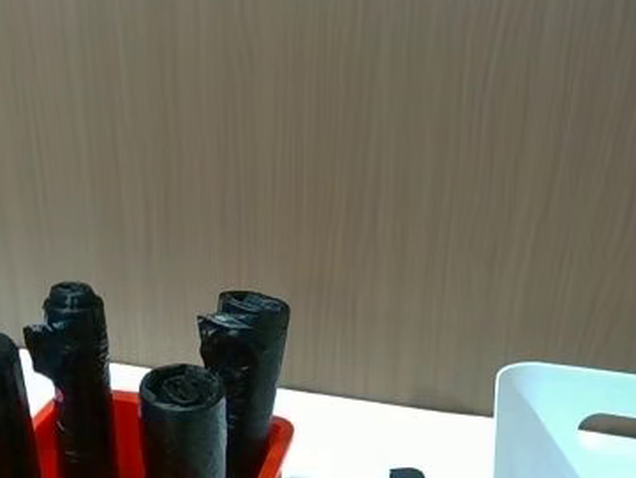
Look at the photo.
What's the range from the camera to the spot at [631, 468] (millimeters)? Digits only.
470

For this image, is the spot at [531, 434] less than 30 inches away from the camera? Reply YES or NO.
YES

